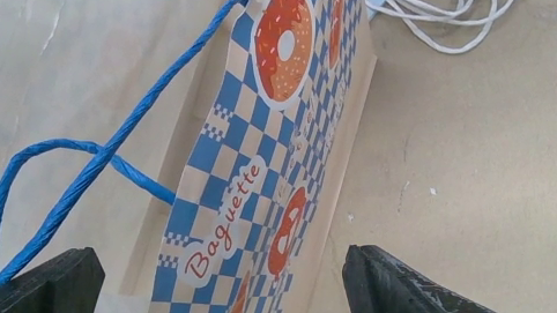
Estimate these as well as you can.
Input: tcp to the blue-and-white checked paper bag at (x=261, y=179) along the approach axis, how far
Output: around 5.4 cm
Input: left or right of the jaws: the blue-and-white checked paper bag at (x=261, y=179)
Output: right
